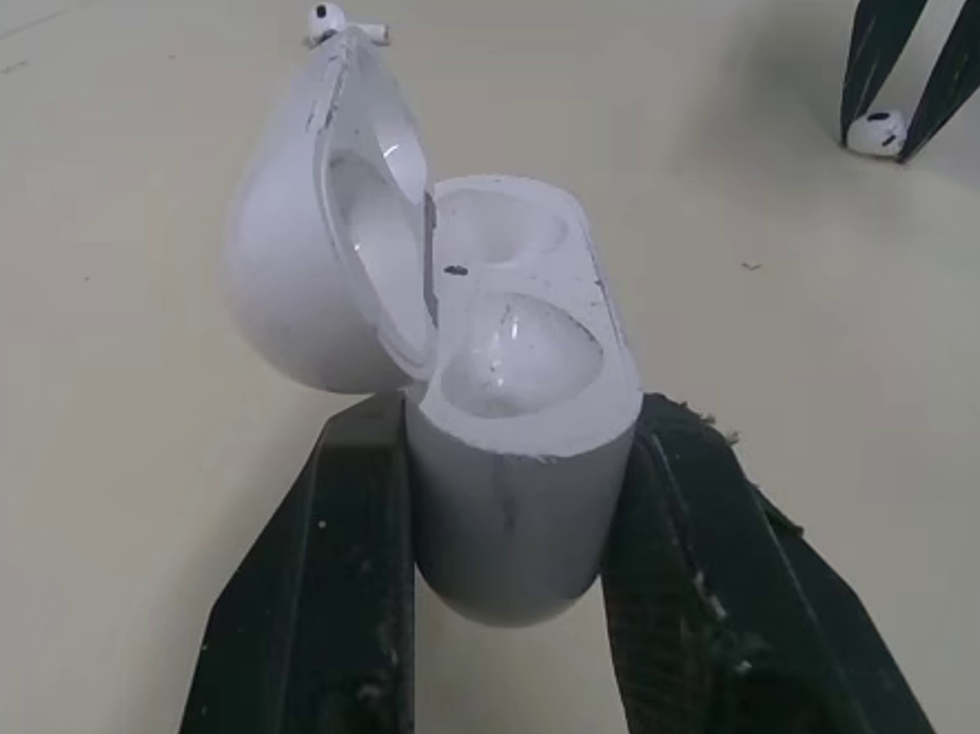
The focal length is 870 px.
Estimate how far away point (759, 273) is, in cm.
22.6
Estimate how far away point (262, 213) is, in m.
0.071
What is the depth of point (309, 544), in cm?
6.6
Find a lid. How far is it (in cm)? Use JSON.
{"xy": [322, 287], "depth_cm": 7.1}
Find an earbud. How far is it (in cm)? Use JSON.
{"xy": [879, 136], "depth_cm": 27.4}
